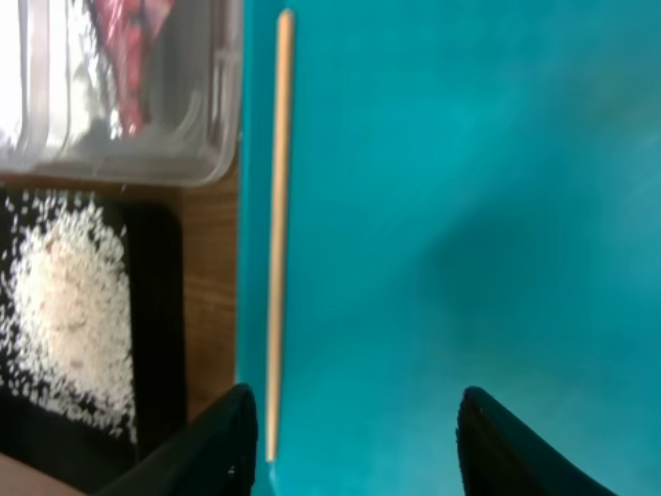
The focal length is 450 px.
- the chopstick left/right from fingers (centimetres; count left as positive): 3.3
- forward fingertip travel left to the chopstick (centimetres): 17.3
